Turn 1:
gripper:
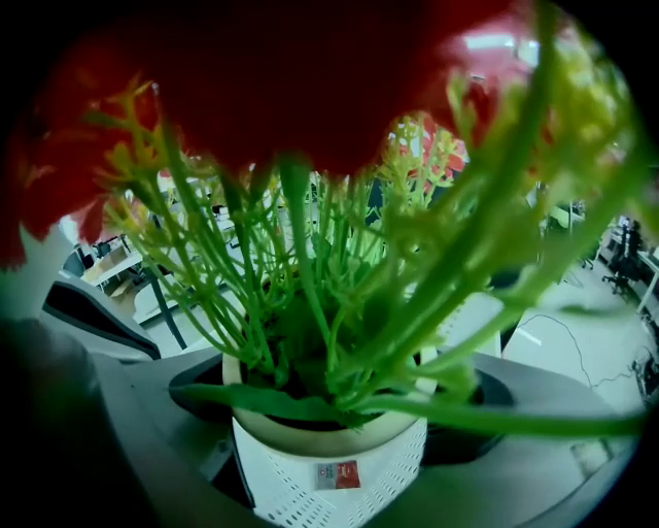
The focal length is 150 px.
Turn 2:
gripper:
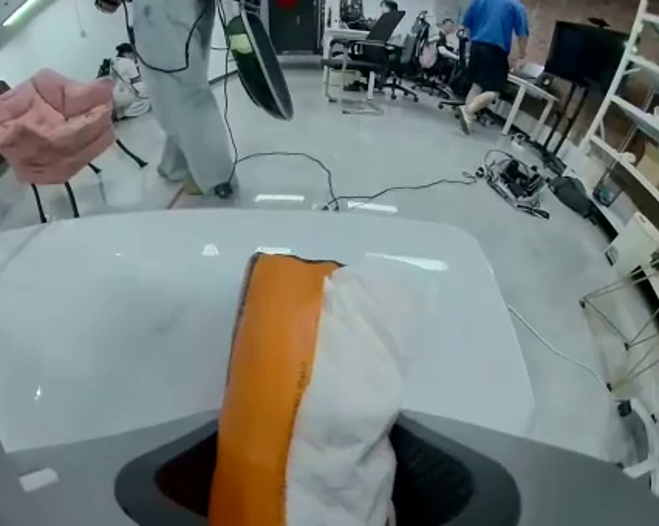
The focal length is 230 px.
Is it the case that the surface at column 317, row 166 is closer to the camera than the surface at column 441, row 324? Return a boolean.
False
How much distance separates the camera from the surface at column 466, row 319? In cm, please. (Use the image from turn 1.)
Depth: 17.3 centimeters.
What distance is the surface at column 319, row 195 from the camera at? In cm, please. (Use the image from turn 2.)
Maybe 104.3 centimeters.
